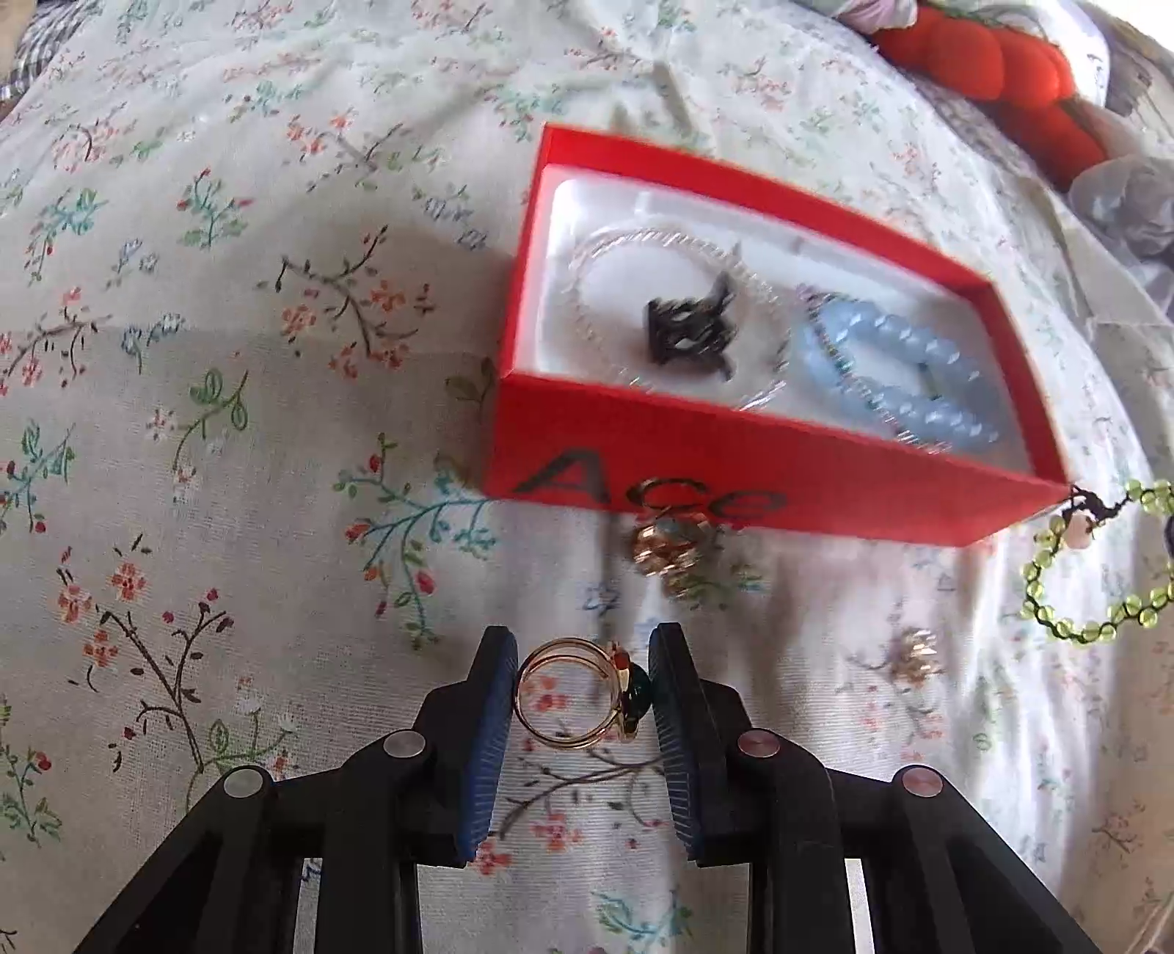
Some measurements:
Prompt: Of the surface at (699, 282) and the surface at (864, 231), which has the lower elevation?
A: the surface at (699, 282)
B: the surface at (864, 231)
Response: A

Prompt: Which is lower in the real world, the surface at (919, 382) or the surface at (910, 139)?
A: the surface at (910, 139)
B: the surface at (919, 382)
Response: A

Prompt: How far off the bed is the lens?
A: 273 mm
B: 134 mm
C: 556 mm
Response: B

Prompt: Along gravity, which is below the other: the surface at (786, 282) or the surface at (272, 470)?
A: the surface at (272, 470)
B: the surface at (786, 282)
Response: A

